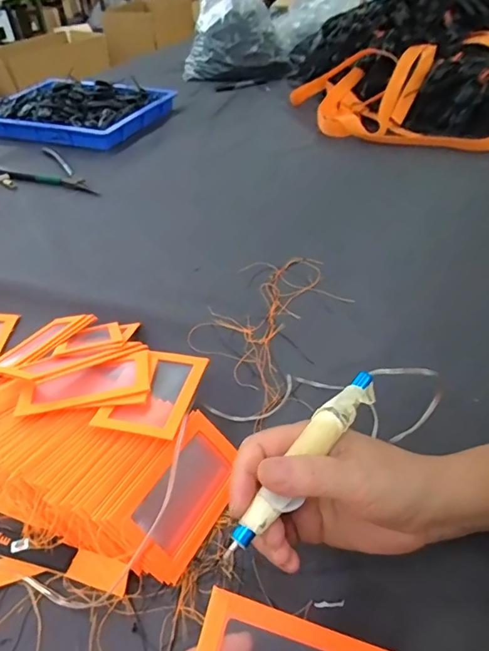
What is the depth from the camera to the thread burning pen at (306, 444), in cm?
26.2
